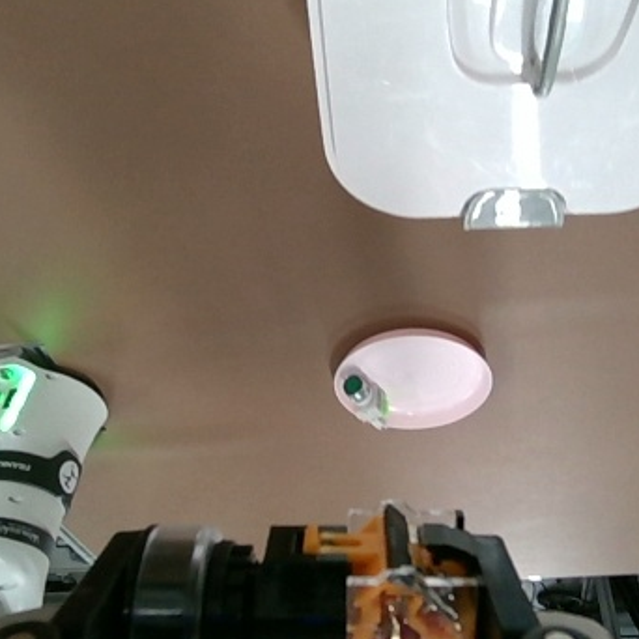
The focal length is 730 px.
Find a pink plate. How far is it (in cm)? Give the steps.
Pixel: (432, 376)
Edge pixels: (335, 379), (490, 379)
Size in the image = 490 - 335 = 155 px
True size ≈ 18.0 cm
Distance = focal length × true size / size in the image = 730 × 18.0 / 155 = 84.8 cm
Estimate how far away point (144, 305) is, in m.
0.774
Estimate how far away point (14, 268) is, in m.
0.735
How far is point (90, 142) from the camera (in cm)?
61.6
